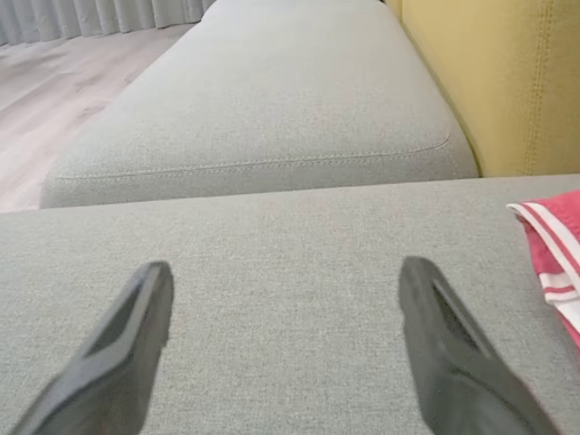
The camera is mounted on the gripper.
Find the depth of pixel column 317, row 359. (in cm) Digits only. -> 29
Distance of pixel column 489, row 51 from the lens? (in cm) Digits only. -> 65
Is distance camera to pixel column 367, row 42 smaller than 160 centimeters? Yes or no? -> Yes.
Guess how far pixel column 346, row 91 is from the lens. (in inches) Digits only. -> 31
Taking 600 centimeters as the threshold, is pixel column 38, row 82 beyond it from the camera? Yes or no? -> No.
